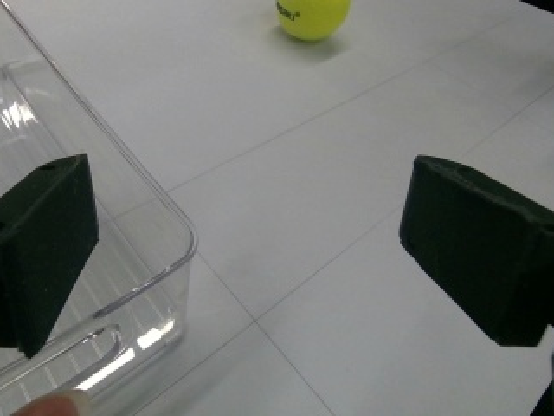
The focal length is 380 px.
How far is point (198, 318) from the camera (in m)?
0.181
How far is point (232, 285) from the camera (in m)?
0.194
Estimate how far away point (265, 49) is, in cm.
34.3
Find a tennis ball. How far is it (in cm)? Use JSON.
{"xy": [302, 25], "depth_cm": 32.8}
